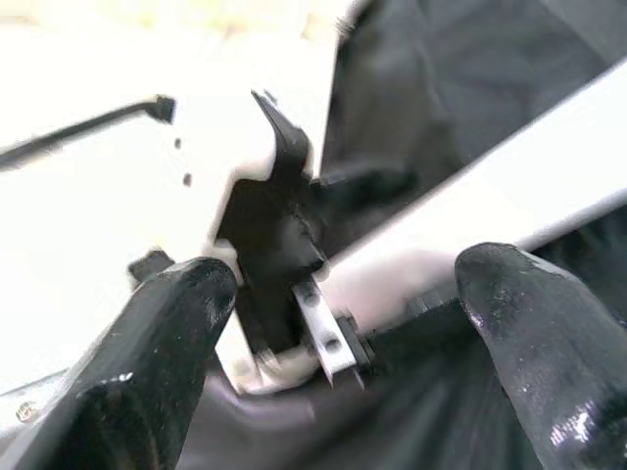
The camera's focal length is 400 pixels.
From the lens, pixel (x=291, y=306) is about 16.1 centimeters away.
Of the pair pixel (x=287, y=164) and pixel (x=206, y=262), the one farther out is pixel (x=287, y=164).
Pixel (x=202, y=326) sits 7.9 centimeters from the camera.
